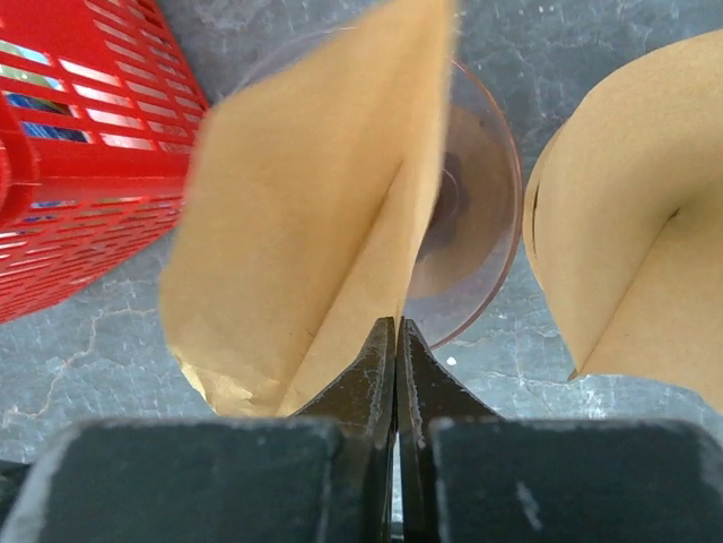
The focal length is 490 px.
1. Which is nearer in depth, the spot at x=182, y=50 or the spot at x=12, y=467?
the spot at x=182, y=50
2. the depth at the spot at x=118, y=152? Roughly is fine.
28 centimetres
3. When you look at this photo, can you tell me which of the two, the spot at x=707, y=246 or the spot at x=176, y=207, is positioned farther away from the camera that took it?
the spot at x=176, y=207
4. I need to know which is nearer the camera, the spot at x=314, y=514 or the spot at x=615, y=326.
the spot at x=314, y=514
5. How long would a straight line from the spot at x=314, y=514 to the spot at x=707, y=246 be? Roughly is fine.
19 centimetres
